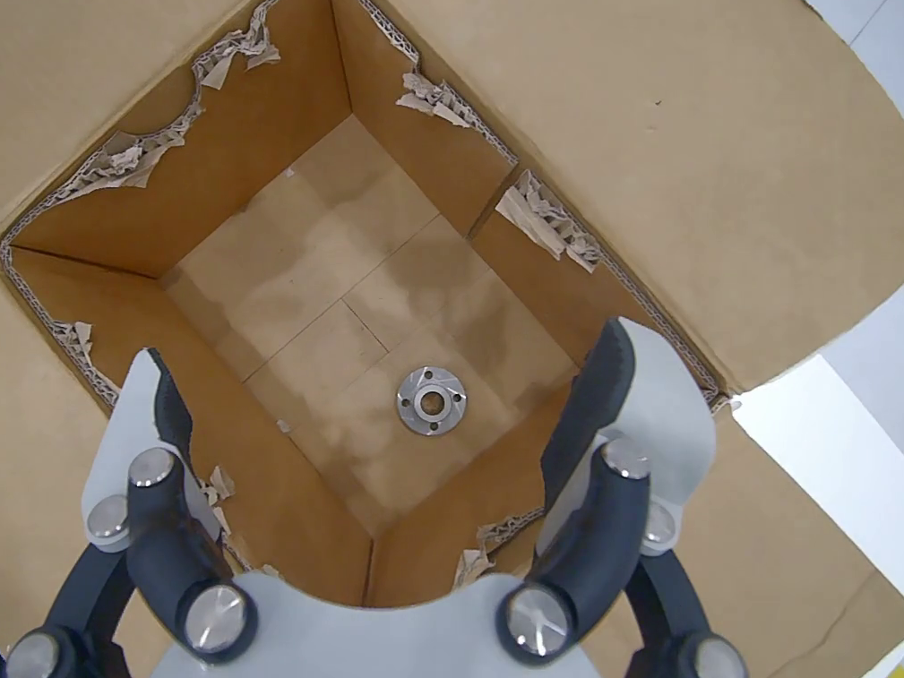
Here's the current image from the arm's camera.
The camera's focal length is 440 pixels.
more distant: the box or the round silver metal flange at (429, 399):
The round silver metal flange
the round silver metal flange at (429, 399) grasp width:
0.06 m
